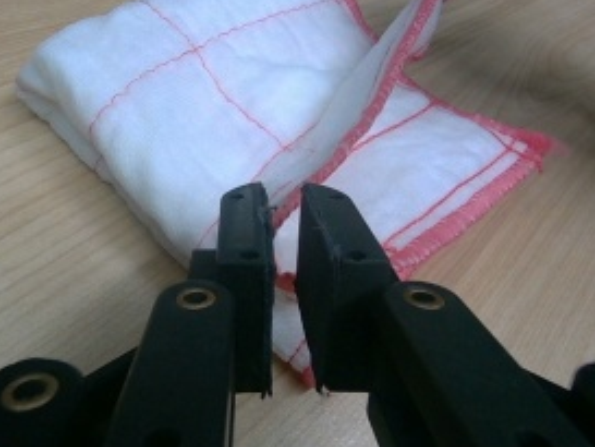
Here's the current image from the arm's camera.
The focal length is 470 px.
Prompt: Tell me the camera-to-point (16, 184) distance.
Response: 13.5 cm

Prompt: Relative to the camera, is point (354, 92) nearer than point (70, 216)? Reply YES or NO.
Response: NO

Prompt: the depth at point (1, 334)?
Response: 11.2 cm

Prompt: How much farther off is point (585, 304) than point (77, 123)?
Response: 5.1 cm

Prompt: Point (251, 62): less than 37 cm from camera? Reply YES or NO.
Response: YES

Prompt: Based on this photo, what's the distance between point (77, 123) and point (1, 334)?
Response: 6.3 cm

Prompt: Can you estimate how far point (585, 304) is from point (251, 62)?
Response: 14.7 cm

